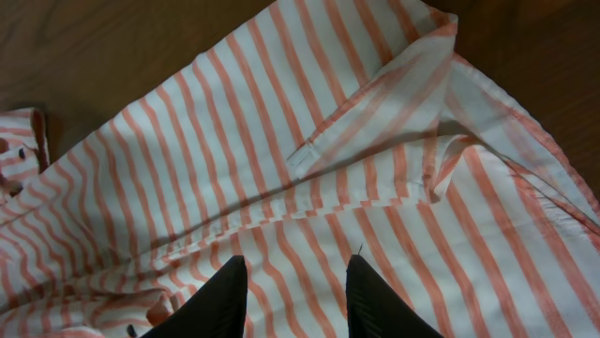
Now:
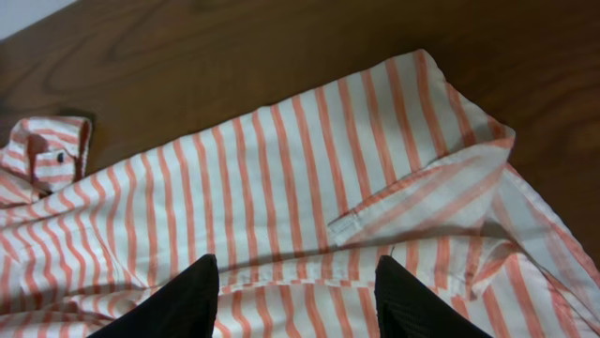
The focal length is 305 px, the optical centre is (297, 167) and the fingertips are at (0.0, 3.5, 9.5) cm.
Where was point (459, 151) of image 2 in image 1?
[403, 52]
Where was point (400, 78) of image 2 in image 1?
out of view
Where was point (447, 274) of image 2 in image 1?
[406, 182]
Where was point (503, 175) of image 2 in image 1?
[453, 67]
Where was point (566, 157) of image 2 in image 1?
[518, 30]
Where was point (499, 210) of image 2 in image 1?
[453, 106]
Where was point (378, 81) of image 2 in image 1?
out of view
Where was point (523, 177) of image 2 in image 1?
[474, 65]
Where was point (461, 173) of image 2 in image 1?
[408, 75]
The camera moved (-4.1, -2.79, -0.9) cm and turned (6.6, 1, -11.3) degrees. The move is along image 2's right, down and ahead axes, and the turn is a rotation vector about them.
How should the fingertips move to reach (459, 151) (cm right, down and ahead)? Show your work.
Same point in image 1: (403, 52)
Lens distortion: small
With the camera's turn undone = (403, 52) rotated by (-6.6, -1, 11.3) degrees = (410, 112)
Disparity in x = 410 - 459 = -49 px
Pixels from centre = 410 - 297 = 113 px
Depth = (focal length * move right - pixels from centre * move ahead) / disparity = (305 * (-4.1) - 113 * (-0.9)) / (-49) = (-1250.5 - (-101.7)) / (-49) = -1148.8 / (-49) = 23.4 cm
Right of the camera = (x - centre x) * depth / focal length = (459 - 297) * 23.4 / 305 = 12.4 cm
Down from the camera = (y - centre y) * depth / focal length = (151 - 167) * 23.4 / 305 = -1.2 cm
Offset = (right, down, depth) - fingertips = (12.4, -1.2, 23.4) - (0.0, 3.5, 9.5) = (12.4, -4.7, 13.9) cm
Between the fingers? no
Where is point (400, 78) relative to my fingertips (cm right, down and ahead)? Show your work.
Same point in image 1: out of view, so can't triangulate
Depth by eye ~ 25.7 cm
Right of the camera = (x - centre x) * depth / focal length = (400 - 297) * 25.7 / 305 = 8.7 cm
Down from the camera = (y - centre y) * depth / focal length = (78 - 167) * 25.7 / 305 = -7.5 cm
Offset = (right, down, depth) - fingertips = (8.7, -7.5, 25.7) - (0.0, 3.5, 9.5) = (8.7, -11.0, 16.2) cm
Between the fingers? no
